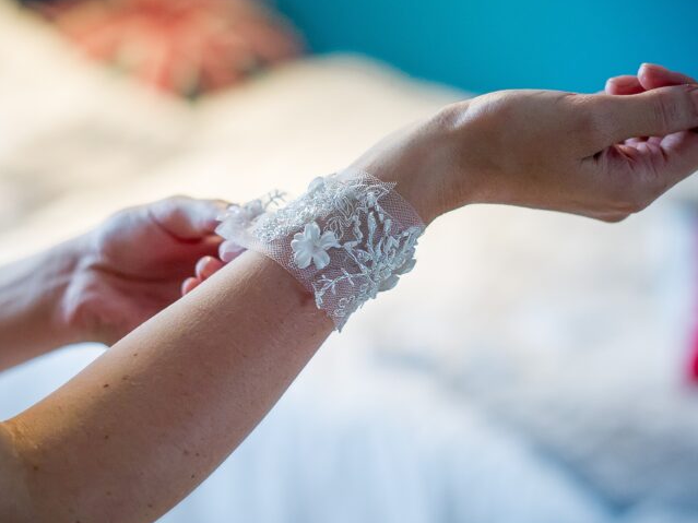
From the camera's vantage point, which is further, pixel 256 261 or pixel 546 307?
pixel 546 307

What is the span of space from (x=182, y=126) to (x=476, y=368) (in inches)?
42.6

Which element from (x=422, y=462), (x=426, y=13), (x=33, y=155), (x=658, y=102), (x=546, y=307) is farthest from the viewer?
(x=426, y=13)

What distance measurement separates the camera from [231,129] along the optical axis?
7.33 feet

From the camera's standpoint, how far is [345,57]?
2.58 meters

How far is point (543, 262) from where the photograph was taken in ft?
5.63

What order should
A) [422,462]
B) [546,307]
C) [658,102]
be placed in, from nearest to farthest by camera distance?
[658,102]
[422,462]
[546,307]

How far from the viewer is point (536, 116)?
711mm

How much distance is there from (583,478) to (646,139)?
0.58m

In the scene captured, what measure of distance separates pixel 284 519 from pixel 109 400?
799 millimetres

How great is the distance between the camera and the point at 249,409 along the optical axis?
0.62 metres

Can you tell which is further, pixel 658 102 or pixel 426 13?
pixel 426 13

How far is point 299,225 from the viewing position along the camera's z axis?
66 centimetres

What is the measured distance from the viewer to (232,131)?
2220 millimetres

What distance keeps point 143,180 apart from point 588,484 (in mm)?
1051

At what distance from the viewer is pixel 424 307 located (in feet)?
5.11

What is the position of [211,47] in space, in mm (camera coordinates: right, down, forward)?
(-340, -529, 2483)

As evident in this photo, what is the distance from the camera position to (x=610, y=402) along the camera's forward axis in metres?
1.35

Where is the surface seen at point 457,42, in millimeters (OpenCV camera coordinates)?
(262, -534, 2473)

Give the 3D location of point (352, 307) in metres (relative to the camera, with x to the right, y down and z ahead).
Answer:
(0.00, 0.03, 0.66)

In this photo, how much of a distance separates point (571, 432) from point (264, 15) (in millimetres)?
1728

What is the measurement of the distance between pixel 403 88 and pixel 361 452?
4.06 ft
